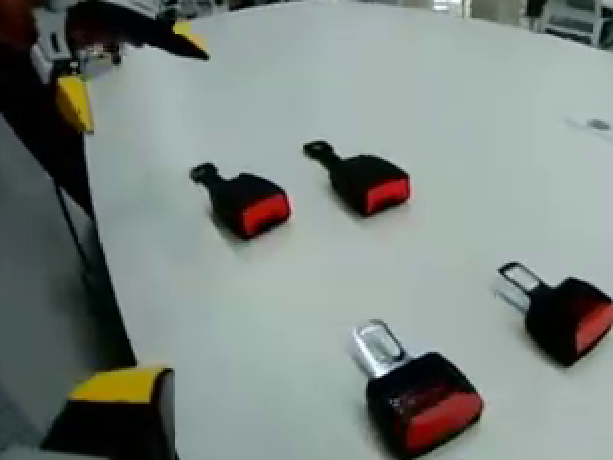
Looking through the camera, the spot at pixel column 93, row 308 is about 310 millimetres away.
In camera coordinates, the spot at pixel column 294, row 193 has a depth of 409 millimetres.
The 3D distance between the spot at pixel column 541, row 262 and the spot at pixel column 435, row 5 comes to 5600 millimetres.
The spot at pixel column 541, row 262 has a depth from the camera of 295 millimetres.
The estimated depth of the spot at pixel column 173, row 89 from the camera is 731 millimetres.
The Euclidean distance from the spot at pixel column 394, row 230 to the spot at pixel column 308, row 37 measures 816 millimetres.
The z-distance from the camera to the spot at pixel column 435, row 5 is 4823 millimetres.
